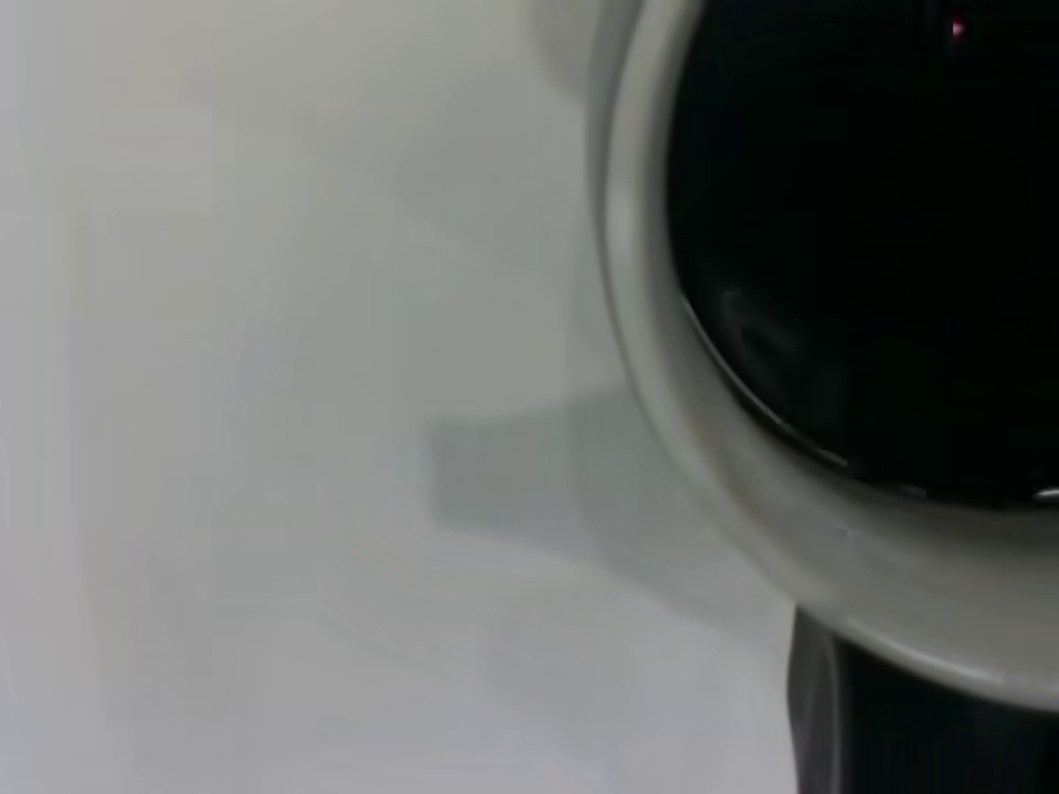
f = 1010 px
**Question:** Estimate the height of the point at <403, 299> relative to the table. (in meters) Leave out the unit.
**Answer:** 0.000

